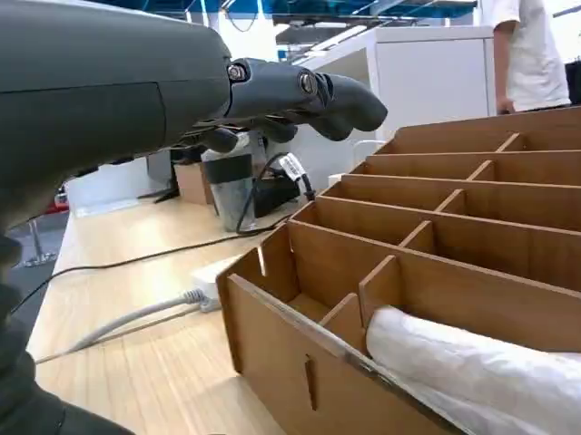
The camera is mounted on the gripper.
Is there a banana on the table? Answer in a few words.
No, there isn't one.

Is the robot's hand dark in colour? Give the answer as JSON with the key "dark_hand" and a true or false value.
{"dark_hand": true}

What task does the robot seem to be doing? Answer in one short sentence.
It seems to be reaching over a divided brown box, perhaps to put in or take out items.

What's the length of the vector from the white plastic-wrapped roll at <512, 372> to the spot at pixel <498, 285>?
3.1 centimetres

